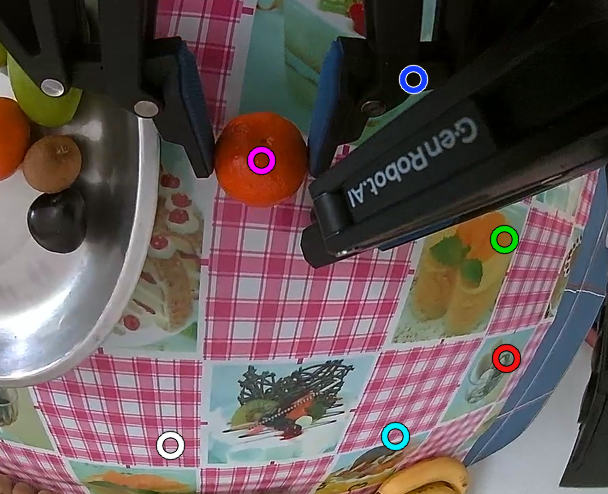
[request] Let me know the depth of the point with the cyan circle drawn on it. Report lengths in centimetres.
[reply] roughly 27.6 cm
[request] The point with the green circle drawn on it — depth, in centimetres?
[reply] roughly 22.2 cm
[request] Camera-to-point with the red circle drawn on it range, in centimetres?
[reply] roughly 30.1 cm
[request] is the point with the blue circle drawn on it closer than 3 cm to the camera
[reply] no
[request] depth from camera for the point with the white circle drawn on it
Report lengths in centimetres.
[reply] roughly 19.1 cm
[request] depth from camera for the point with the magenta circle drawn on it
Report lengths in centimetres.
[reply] roughly 11.1 cm
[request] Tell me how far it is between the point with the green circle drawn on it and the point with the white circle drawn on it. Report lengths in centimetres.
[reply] roughly 30.2 cm
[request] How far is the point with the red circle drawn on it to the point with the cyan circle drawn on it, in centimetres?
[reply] roughly 15.6 cm
